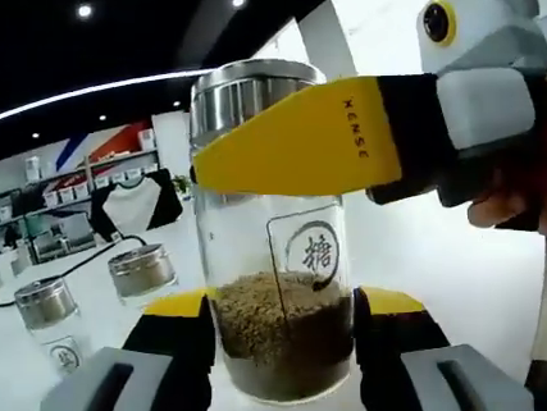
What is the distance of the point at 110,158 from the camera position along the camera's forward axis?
4.401 meters

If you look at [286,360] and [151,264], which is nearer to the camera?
[286,360]

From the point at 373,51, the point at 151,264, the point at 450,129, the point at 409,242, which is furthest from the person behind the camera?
the point at 373,51

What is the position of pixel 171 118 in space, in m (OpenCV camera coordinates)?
(-2.135, -1.737, 5.058)

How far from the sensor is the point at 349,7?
2.186 metres

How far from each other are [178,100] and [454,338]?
5.832 metres

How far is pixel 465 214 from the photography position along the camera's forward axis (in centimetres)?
27.4

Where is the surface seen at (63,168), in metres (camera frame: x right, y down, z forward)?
(-4.125, -0.566, 4.055)

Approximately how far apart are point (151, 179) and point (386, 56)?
2277mm

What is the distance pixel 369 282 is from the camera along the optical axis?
220mm

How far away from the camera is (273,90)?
0.075 meters

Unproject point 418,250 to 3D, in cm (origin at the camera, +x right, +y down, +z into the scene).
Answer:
(14.4, 4.9, 24.2)

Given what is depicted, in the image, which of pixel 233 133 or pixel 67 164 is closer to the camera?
pixel 233 133

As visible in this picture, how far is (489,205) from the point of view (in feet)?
0.304

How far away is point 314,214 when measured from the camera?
0.079 meters

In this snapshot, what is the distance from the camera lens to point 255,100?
7.4 centimetres

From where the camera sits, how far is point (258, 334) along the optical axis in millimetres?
81

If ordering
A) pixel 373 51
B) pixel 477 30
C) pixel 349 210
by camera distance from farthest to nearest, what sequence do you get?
pixel 373 51 > pixel 349 210 > pixel 477 30

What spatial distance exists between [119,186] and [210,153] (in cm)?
134.5

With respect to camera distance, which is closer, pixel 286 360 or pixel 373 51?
pixel 286 360

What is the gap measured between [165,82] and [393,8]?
13.249 feet

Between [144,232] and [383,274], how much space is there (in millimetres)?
1039

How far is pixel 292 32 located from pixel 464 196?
3.709 metres
